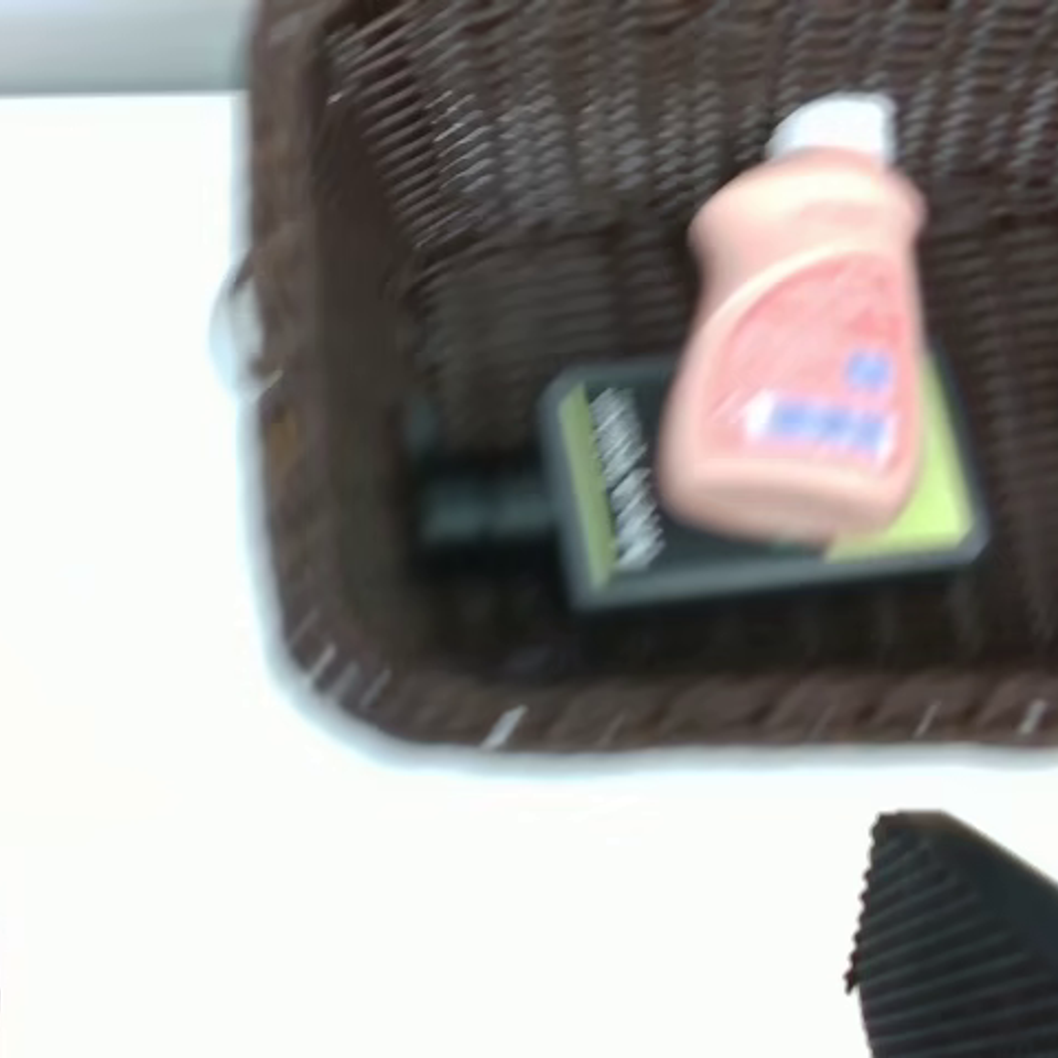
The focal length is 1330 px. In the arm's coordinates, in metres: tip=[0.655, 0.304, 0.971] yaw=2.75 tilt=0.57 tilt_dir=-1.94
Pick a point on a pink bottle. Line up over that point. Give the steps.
Pink bottle: at (790, 428)
Going straight down, the gripper lands at: (407, 798)
Offset right in the image ≈ 0.092 m
Offset up in the image ≈ 0.089 m
Image right, in the arm's axes = (cos(yaw), sin(yaw)) = (cos(2.75), sin(2.75)) = (-0.924, 0.382)
Image up, in the arm's axes = (-sin(yaw), cos(yaw)) = (-0.382, -0.924)
Move = offset right · image right + offset up · image up = 0.092 · (-0.924, 0.382) + 0.089 · (-0.382, -0.924) = (-0.119, -0.047) m
Target = tip + move = (0.655, 0.304) + (-0.119, -0.047) = (0.536, 0.257) m
Distance to move = √((-0.119)² + (-0.047)²) = 0.128 m
Already lined up (within 0.02 m)? 0.128 ≥ 0.02, so no
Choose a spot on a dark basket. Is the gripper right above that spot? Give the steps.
Dark basket: at (488, 170)
Going straight down, the gripper lands at: (407, 798)
Offset right in the image ≈ 0.025 m
Offset up in the image ≈ 0.182 m
Image right, in the arm's axes = (cos(yaw), sin(yaw)) = (cos(2.75), sin(2.75)) = (-0.924, 0.382)
Image up, in the arm's axes = (-sin(yaw), cos(yaw)) = (-0.382, -0.924)
Move = offset right · image right + offset up · image up = 0.025 · (-0.924, 0.382) + 0.182 · (-0.382, -0.924) = (-0.093, -0.159) m
Target = tip + move = (0.655, 0.304) + (-0.093, -0.159) = (0.562, 0.145) m
Distance to move = √((-0.093)² + (-0.159)²) = 0.184 m
Lined up (within 0.02 m)? 0.184 ≥ 0.02, so no
